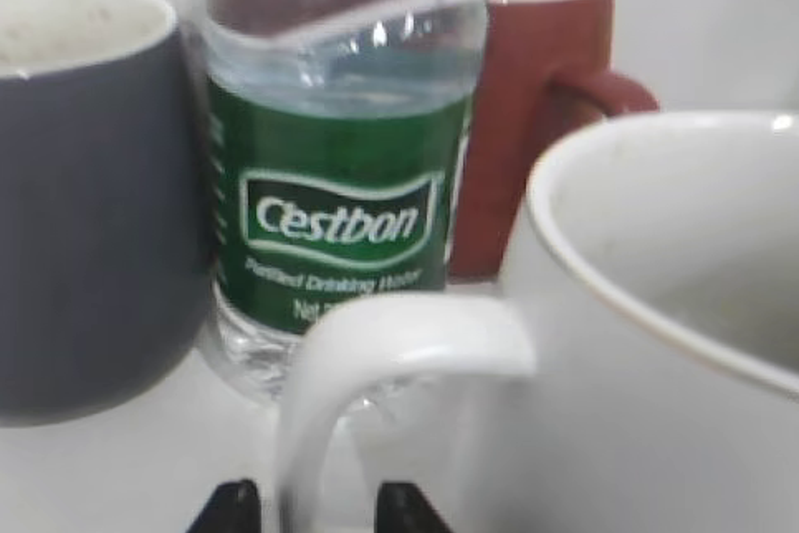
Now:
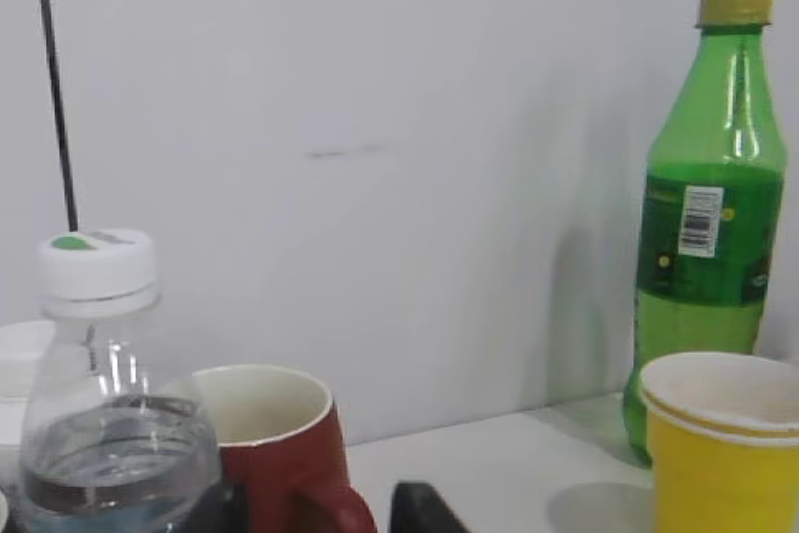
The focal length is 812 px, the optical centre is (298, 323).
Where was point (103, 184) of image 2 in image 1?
out of view
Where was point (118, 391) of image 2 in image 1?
out of view
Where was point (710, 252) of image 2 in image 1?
out of view
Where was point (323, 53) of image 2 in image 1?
out of view
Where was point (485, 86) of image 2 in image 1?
out of view
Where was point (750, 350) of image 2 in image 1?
out of view
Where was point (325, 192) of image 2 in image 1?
out of view
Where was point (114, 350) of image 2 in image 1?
out of view
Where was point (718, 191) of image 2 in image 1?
out of view
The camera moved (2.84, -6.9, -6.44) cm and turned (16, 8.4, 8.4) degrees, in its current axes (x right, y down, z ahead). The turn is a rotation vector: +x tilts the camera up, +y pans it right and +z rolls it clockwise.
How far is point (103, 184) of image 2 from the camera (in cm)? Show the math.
In image 1: out of view, so can't triangulate
Depth ≈ 37.7 cm
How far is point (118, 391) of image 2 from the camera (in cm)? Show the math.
In image 1: out of view, so can't triangulate
Depth ≈ 23.1 cm
